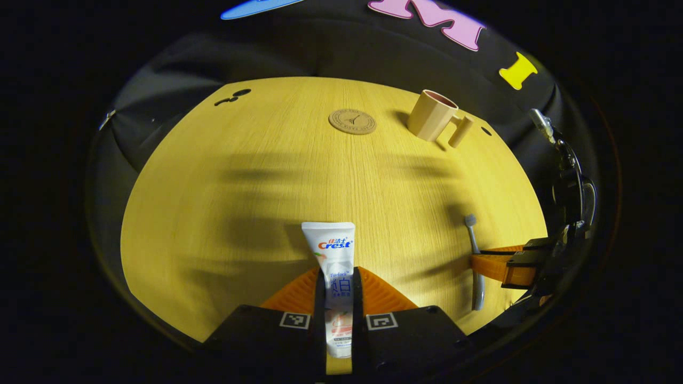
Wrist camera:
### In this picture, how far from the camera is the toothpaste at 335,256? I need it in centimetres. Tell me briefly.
Roughly 11.7 cm from the viewpoint.

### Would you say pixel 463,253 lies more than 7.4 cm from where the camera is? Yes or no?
yes

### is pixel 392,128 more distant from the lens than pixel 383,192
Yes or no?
yes

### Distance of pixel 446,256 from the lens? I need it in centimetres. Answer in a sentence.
I'd estimate 17.8 cm.

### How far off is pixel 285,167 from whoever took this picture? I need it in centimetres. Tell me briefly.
Close to 21.5 cm.

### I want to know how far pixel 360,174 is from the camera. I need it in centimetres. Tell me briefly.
Depth: 22.9 cm.

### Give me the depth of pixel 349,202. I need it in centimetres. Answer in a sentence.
It's roughly 20.1 cm from the lens.

